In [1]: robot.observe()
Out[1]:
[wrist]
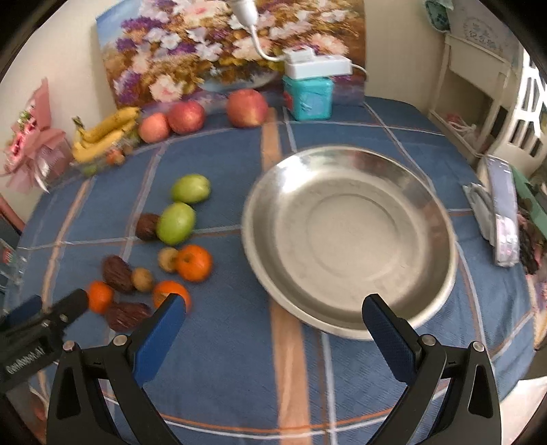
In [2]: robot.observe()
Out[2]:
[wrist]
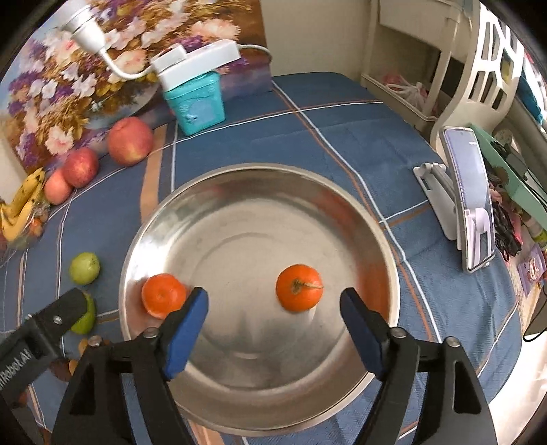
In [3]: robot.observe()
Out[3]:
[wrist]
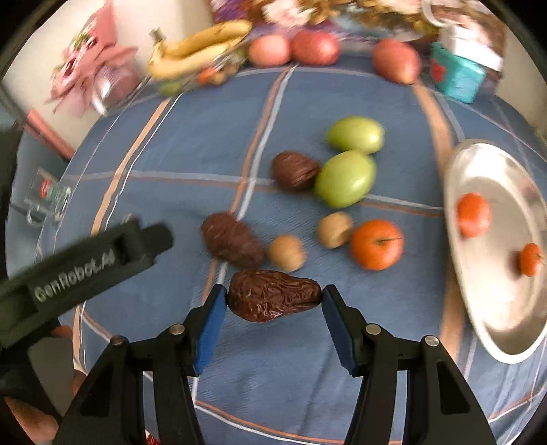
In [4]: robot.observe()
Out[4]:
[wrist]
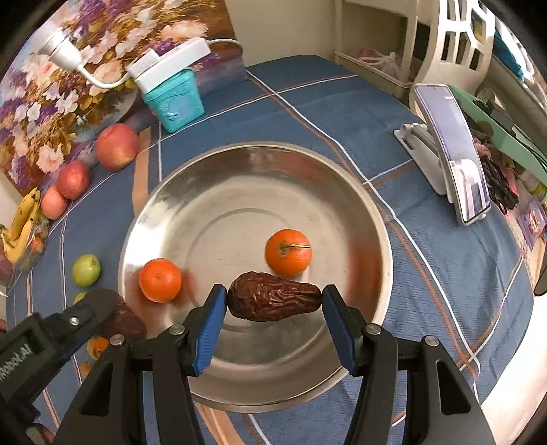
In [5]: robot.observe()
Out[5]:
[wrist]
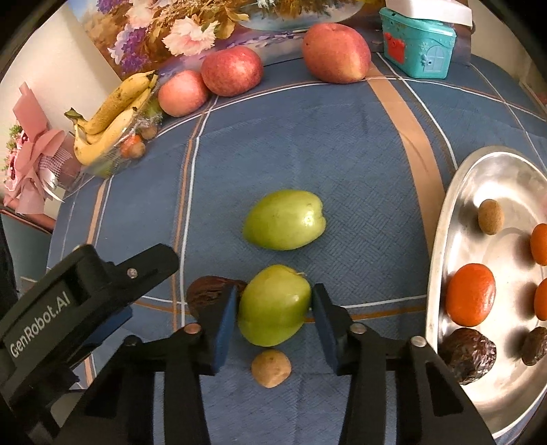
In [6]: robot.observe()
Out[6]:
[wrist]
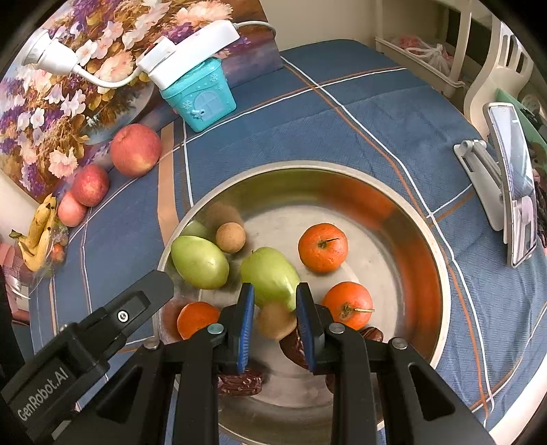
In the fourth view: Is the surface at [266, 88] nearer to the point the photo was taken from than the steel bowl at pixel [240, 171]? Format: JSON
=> {"answer": false}
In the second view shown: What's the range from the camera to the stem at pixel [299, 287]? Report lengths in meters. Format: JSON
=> {"answer_m": 0.142}
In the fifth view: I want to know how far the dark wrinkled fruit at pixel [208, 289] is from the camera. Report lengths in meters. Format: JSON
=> {"answer_m": 0.126}
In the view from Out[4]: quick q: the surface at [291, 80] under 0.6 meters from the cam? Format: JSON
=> {"answer": true}
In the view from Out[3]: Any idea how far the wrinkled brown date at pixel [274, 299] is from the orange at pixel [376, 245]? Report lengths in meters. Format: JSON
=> {"answer_m": 0.075}
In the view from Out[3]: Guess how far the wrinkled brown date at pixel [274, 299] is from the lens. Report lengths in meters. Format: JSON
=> {"answer_m": 0.105}
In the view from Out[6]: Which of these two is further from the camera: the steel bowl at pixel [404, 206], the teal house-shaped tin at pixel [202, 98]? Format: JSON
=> {"answer": "teal house-shaped tin"}
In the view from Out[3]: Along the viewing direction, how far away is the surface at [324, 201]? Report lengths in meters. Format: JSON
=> {"answer_m": 0.170}
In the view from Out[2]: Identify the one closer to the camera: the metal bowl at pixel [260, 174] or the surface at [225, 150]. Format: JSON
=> {"answer": "metal bowl at pixel [260, 174]"}
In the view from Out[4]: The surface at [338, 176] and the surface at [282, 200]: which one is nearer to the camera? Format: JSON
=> {"answer": "surface at [338, 176]"}
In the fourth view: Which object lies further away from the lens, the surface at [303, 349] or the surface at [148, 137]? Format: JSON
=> {"answer": "surface at [148, 137]"}
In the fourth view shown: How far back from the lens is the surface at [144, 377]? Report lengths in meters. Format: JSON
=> {"answer_m": 0.142}
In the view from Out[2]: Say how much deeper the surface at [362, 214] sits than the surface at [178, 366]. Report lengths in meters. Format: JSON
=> {"answer_m": 0.100}
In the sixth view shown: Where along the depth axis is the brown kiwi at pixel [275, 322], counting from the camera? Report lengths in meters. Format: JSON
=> {"answer_m": 0.128}
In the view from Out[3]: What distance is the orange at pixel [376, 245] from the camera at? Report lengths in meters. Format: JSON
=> {"answer_m": 0.125}
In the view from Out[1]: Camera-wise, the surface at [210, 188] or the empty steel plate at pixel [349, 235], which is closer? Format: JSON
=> {"answer": "empty steel plate at pixel [349, 235]"}
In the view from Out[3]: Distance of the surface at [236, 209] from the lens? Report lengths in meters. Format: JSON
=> {"answer_m": 0.184}
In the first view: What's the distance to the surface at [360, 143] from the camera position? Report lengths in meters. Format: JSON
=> {"answer_m": 0.300}
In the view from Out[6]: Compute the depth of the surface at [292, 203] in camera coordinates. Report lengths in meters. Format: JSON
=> {"answer_m": 0.177}
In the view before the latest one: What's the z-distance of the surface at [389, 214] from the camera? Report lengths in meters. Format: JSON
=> {"answer_m": 0.124}
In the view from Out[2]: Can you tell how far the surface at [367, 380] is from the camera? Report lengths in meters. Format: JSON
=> {"answer_m": 0.106}
